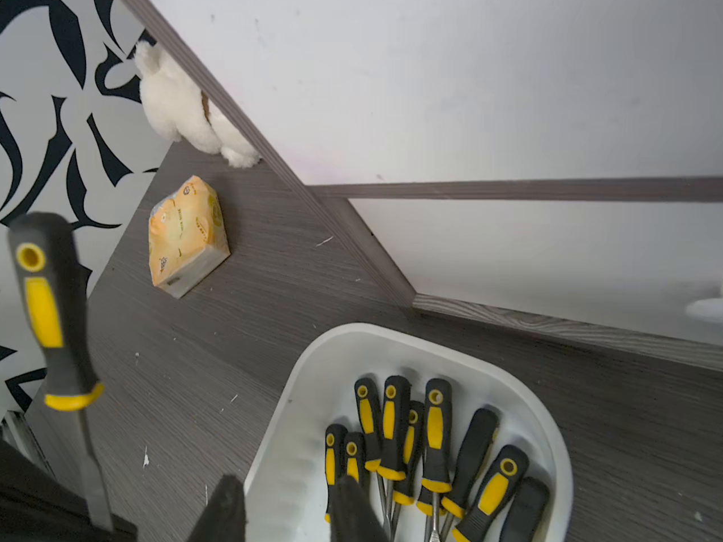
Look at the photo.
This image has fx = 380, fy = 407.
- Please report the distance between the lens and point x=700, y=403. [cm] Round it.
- Point x=700, y=403 sits about 23 cm away.
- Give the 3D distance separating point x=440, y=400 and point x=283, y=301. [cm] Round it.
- About 20 cm.
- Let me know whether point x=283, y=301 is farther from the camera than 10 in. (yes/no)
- yes
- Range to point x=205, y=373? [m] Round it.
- The camera is 0.39 m from point x=205, y=373.
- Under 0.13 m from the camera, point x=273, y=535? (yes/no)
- no
